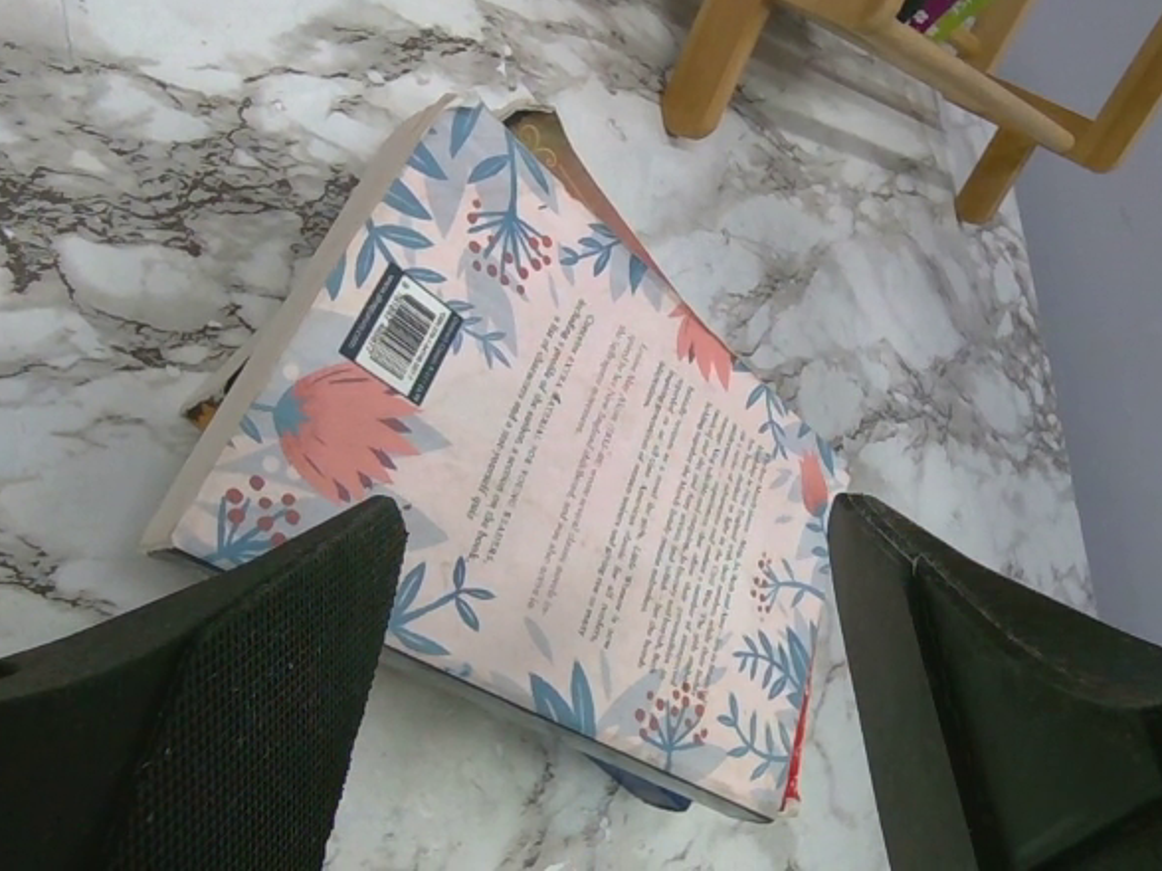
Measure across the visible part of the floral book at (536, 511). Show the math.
Physical size ≈ 12.9 cm
Opposite edges: (454, 687), (651, 268)
Apparent size = √((651 − 454)² + (687 − 268)²) = 463 px
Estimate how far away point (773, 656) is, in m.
0.277
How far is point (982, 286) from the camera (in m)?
0.669
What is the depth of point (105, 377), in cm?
21.3
